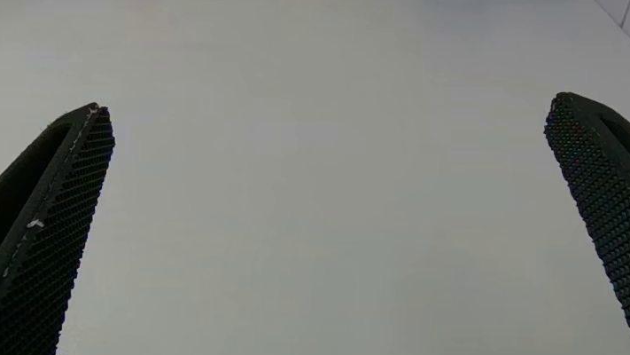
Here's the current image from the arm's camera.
The spot at pixel x=594, y=8 from the spot at pixel x=576, y=309, distance? Report lengths in meters. Leave out the unit. -> 0.314
Compute the depth of the spot at pixel x=480, y=150 in camera coordinates. Report lengths in meters. Leave out the unit. -> 0.339
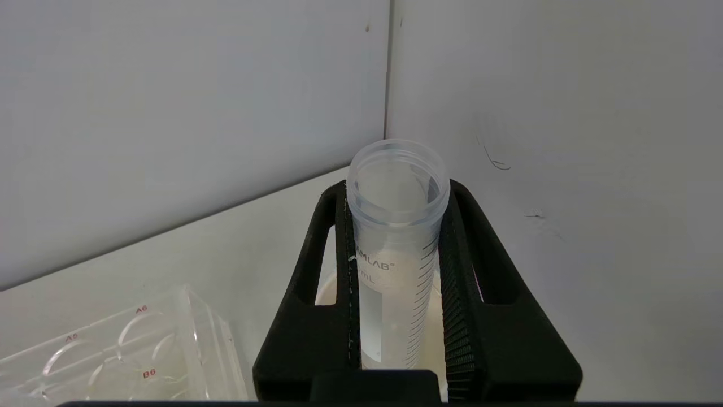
The spot at pixel x=198, y=248 from the spot at pixel x=262, y=221, distance? Report lengths in meters. Leave out the unit. -> 0.057
Compute the depth of the spot at pixel x=262, y=221 in camera coordinates. Report lengths in meters. Leave out the unit. -> 0.322
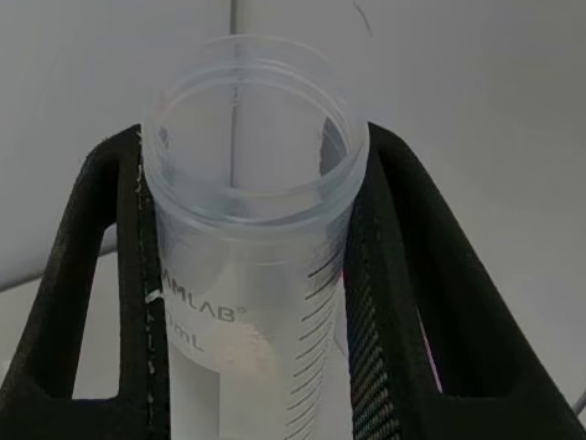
The spot at pixel x=549, y=63 from the spot at pixel x=317, y=8, distance? Report lengths in meters. Leave out the unit. -> 0.151
Compute the depth of the spot at pixel x=105, y=113 in camera coordinates. Report lengths in meters. Leave out the unit. -> 0.489
